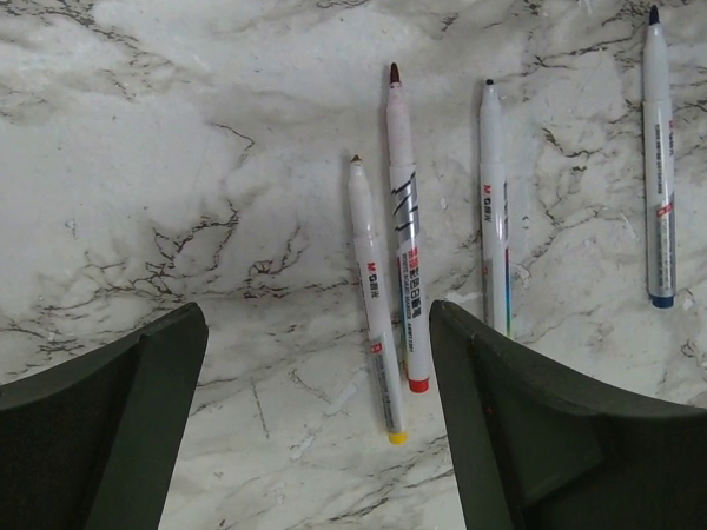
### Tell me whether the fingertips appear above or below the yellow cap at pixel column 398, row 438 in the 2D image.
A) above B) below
A) above

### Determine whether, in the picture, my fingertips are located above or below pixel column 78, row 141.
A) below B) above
A) below

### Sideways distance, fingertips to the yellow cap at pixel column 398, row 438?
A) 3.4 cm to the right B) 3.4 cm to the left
A) 3.4 cm to the right

